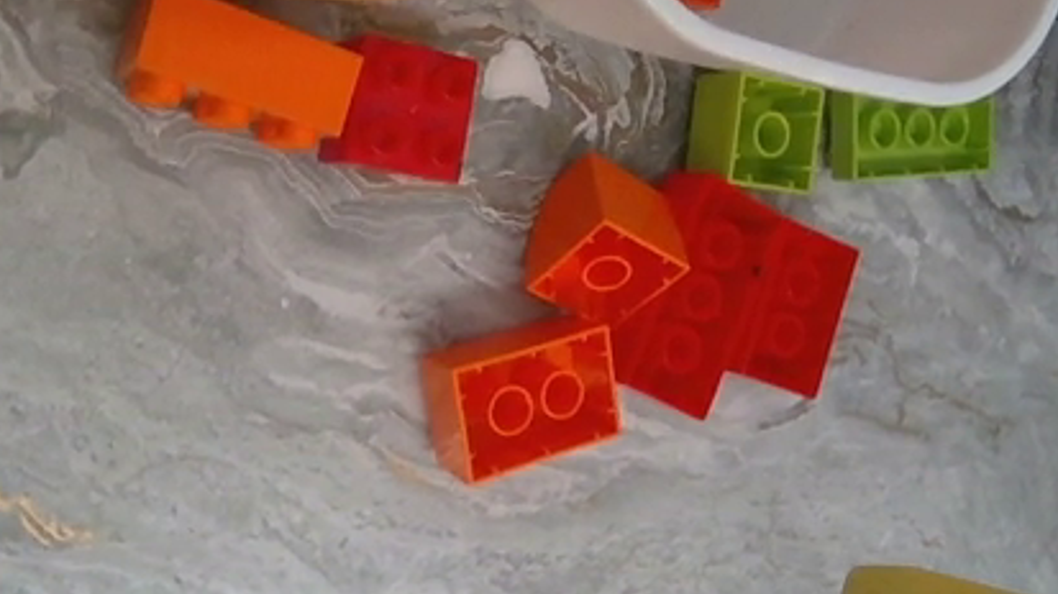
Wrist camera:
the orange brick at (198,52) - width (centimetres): 2.5
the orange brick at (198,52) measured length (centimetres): 4.9
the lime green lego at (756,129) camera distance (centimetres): 28.5
